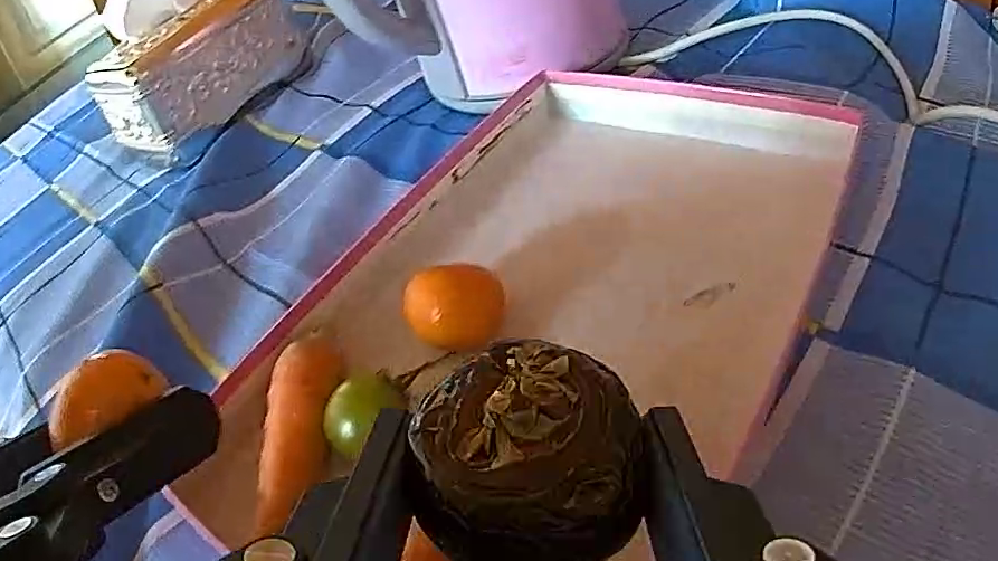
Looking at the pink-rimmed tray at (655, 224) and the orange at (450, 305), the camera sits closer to the orange.
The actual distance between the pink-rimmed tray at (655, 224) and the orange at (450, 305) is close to 10.7cm.
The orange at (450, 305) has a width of 4.0cm.
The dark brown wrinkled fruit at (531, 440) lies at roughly 10.3cm from the camera.
